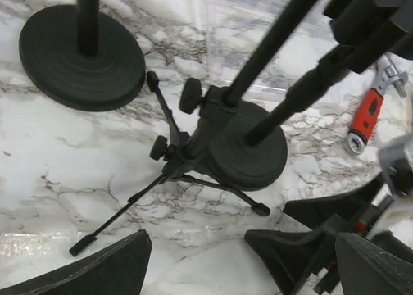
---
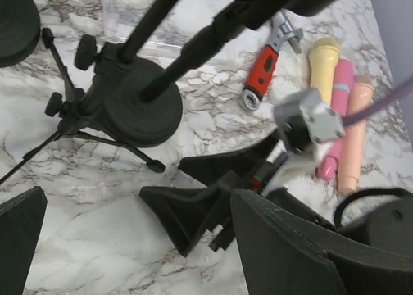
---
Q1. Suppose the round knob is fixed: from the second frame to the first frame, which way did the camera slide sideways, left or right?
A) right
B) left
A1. B

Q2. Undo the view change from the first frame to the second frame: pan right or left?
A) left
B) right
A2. A

